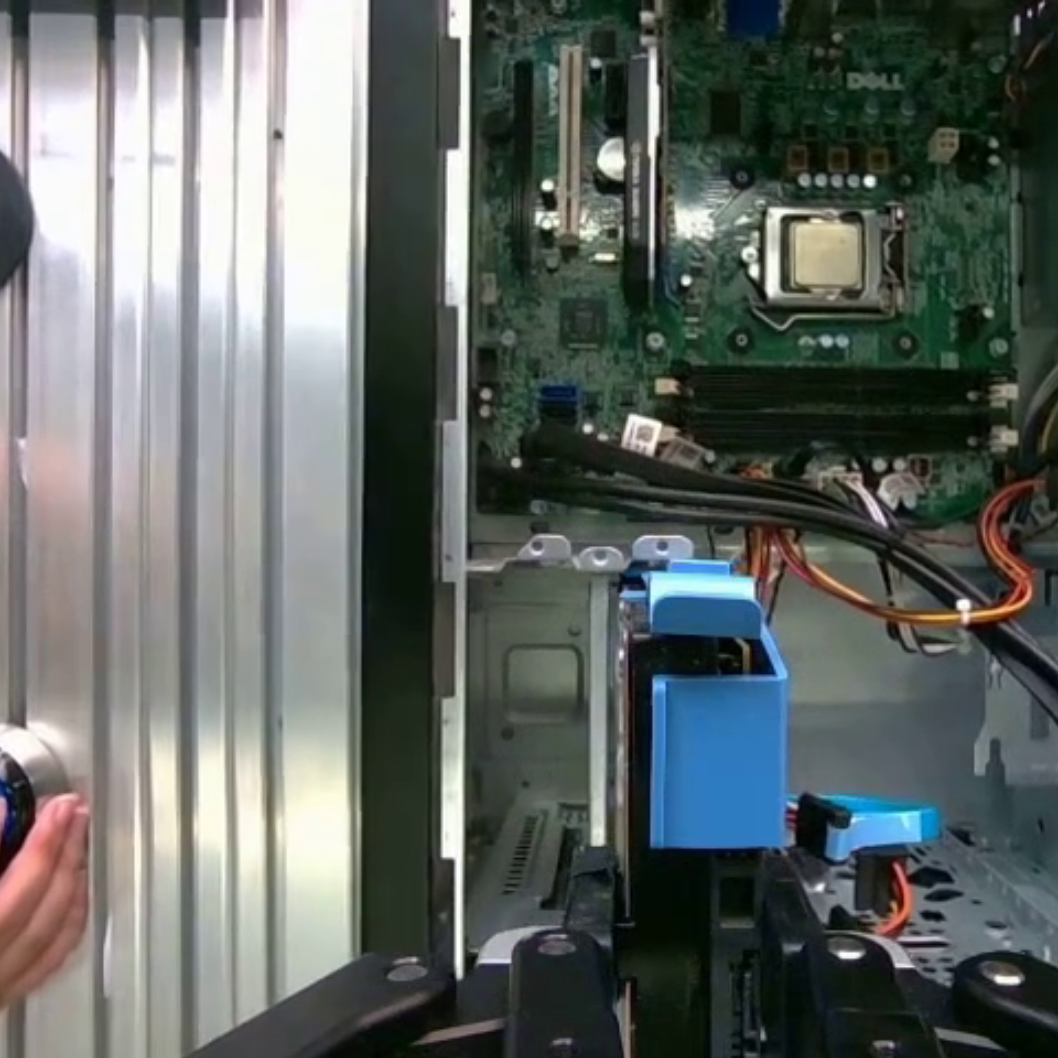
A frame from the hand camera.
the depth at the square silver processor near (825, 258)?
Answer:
392 mm.
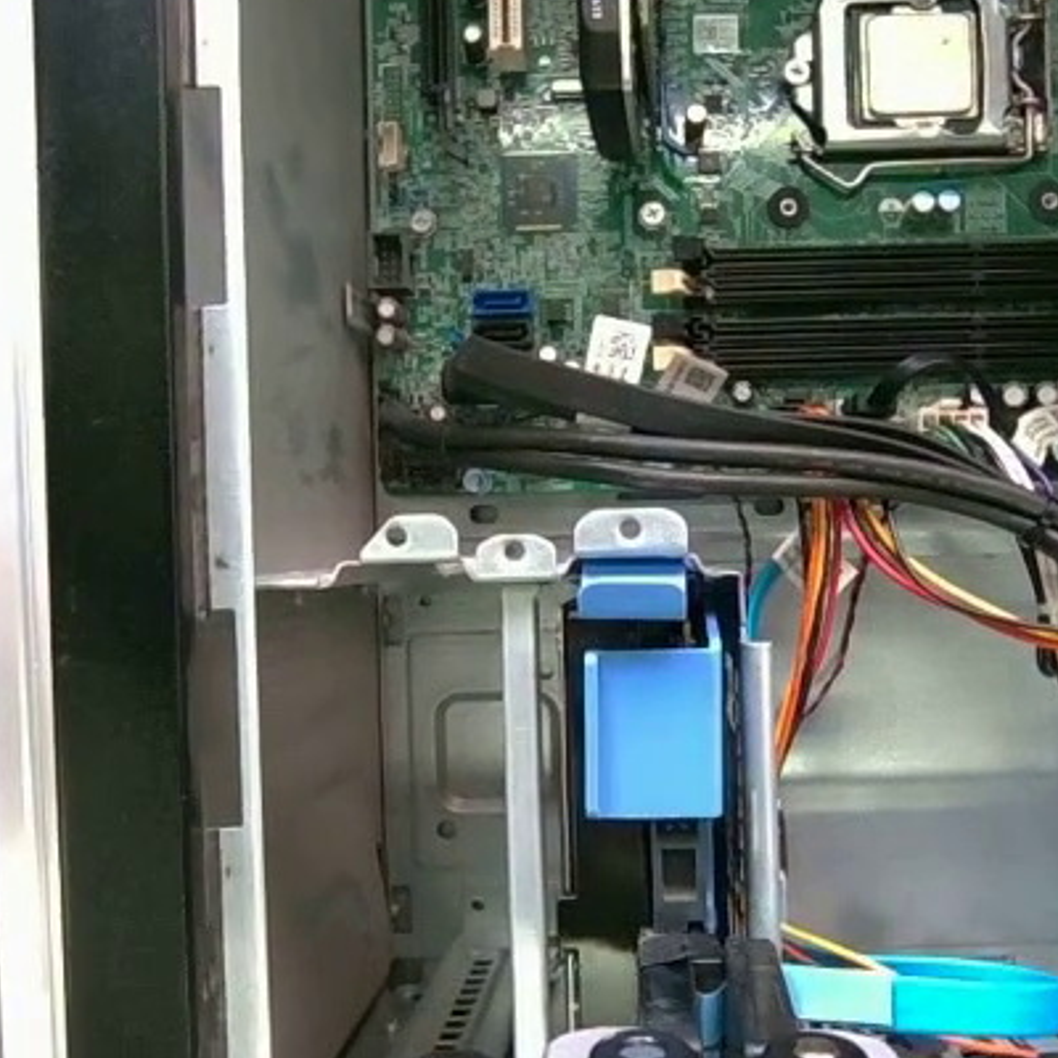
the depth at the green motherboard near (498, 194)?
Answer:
302 mm.
